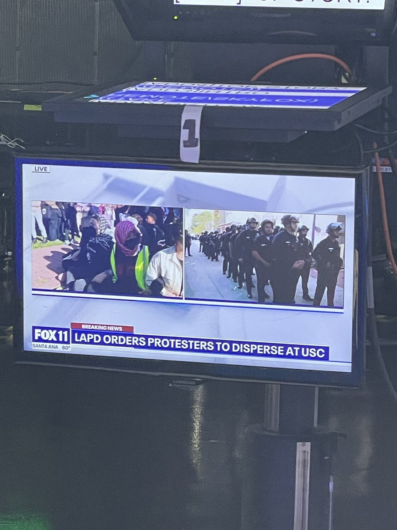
> Looking at the picture, what's the actual width of the numbered paper tag at <190, 134>?
4 cm
> In the actual world, the television monitor at <192, 270> is how far from the numbered paper tag at <190, 134>?
31 cm
> Estimate the actual length of the television monitor at <192, 270>.
77 cm
